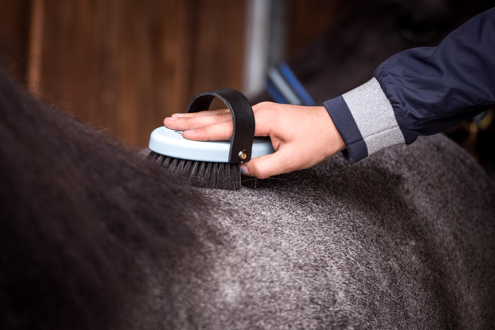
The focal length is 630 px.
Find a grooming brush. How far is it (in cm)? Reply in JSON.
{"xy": [214, 153], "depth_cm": 57.3}
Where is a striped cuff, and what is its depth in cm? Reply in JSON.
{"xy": [365, 121], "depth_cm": 60.7}
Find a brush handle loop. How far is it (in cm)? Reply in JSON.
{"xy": [238, 119], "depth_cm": 56.3}
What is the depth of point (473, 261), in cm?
77.5
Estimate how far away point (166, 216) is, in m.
0.501
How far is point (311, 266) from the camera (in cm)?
53.1
